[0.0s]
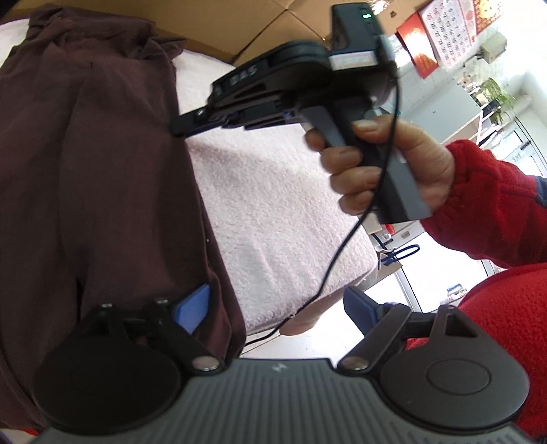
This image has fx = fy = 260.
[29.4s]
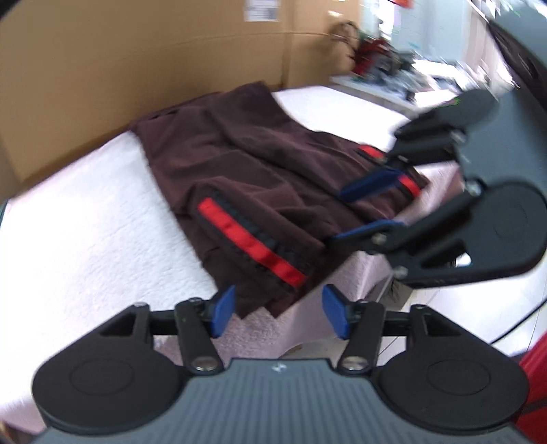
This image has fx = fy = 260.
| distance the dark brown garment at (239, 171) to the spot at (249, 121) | 132 millimetres. |
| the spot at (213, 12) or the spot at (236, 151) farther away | The spot at (213, 12). |
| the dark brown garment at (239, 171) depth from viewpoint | 250 millimetres. |
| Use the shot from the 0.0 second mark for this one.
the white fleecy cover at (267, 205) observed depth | 249 millimetres. |
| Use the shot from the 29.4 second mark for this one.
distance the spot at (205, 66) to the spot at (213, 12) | 118 millimetres. |
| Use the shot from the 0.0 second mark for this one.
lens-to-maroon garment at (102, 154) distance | 132 millimetres. |
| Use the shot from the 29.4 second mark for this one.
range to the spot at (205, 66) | 421 millimetres. |
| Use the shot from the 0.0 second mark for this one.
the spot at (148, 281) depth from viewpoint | 123 millimetres. |
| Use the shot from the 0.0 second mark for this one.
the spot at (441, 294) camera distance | 1886 millimetres. |
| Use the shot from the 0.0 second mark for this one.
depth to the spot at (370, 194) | 165 millimetres. |
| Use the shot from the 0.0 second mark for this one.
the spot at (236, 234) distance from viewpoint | 202 millimetres. |
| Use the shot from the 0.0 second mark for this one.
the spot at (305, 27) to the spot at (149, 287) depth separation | 266 millimetres. |
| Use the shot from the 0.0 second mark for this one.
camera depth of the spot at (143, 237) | 133 millimetres. |
